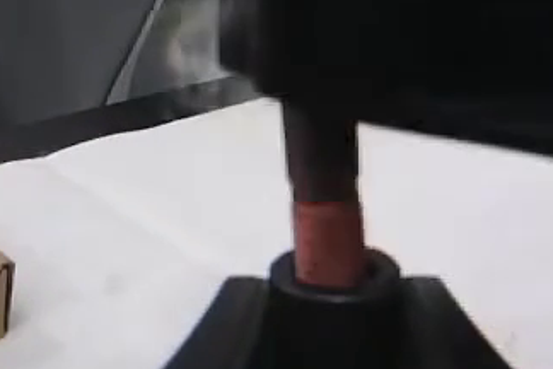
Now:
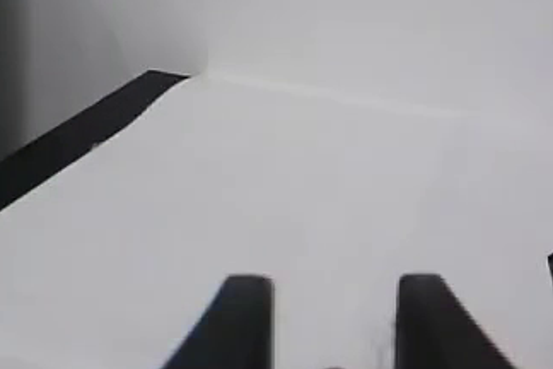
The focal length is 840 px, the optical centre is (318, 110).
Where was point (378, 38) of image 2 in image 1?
hidden
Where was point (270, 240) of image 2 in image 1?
[394, 210]
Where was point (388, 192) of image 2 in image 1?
[516, 204]
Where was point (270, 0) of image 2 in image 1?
hidden
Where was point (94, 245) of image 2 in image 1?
[238, 171]
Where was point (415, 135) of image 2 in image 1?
out of view
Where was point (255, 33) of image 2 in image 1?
hidden
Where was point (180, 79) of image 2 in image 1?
hidden
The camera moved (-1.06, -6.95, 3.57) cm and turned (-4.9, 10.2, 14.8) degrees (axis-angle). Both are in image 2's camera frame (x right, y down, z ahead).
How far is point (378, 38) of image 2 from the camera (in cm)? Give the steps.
In image 1: hidden, so can't triangulate
Depth ≈ 73.7 cm
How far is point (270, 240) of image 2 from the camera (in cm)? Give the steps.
In image 1: (394, 210)
Lens distortion: small
Corrected for the turn = (394, 210) rotated by (4.9, -10.2, -14.8) degrees = (259, 135)
Parallax in y = 135 - 240 = -105 px
Pixels from centre = 135 - 110 = 25 px
Depth = (focal length × move down - pixels from centre × move ahead) / parallax = (840 × (-6.95) - 25 × 3.57) / (-105) = (-5838 - 89.25) / (-105) = -5927.25 / (-105) = 56.5 cm
